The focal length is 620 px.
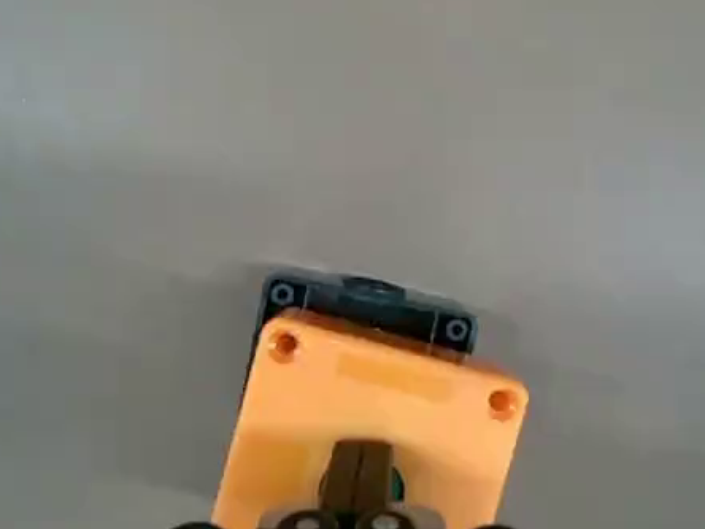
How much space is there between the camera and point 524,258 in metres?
0.22

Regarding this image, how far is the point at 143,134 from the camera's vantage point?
0.734 feet

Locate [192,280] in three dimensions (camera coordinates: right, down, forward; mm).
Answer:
(-57, 6, 227)

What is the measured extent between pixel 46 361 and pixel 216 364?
0.06m

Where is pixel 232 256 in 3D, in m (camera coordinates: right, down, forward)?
(-0.043, -0.003, 0.226)

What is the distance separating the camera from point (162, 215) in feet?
0.74

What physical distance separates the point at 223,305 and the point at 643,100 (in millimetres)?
171

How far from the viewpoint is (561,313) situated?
224 millimetres

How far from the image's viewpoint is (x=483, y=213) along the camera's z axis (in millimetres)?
223

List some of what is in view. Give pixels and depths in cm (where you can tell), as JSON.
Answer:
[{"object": "green button", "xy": [394, 485]}, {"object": "orange button box", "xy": [372, 418], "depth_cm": 16.6}]

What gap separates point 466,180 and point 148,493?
0.541 ft

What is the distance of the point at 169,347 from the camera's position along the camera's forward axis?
0.23 m

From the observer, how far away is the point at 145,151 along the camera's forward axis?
22.4cm

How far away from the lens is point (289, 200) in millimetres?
224

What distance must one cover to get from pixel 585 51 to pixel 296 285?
0.13 meters
